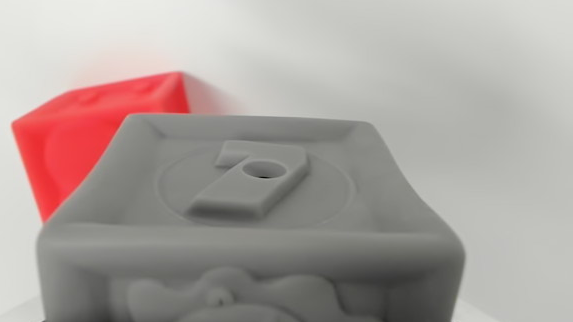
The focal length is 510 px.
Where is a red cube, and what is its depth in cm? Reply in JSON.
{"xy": [63, 136], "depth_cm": 18.4}
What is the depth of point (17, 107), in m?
0.23
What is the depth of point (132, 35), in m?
0.22
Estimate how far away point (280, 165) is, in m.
0.09
